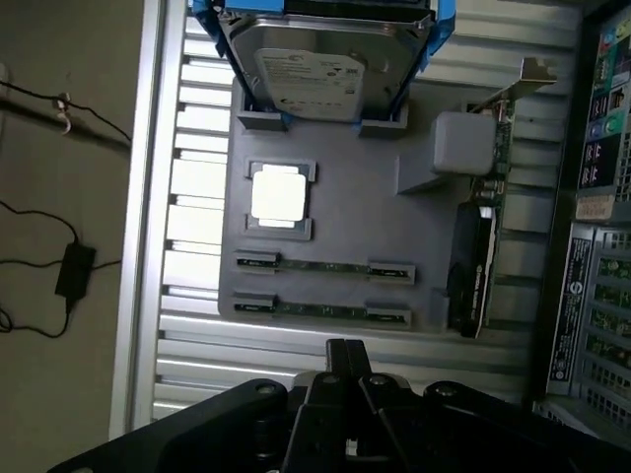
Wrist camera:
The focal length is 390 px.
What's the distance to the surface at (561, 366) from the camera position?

0.317 metres

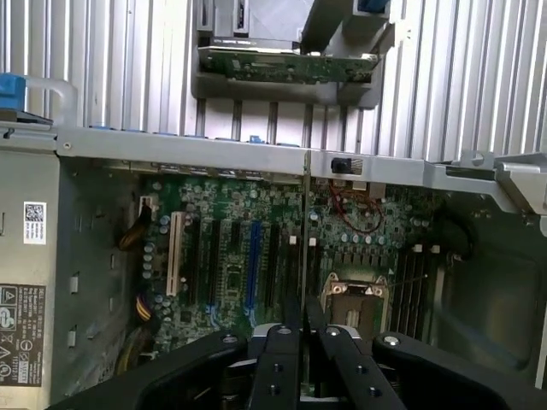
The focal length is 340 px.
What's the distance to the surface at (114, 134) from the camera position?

0.196 metres

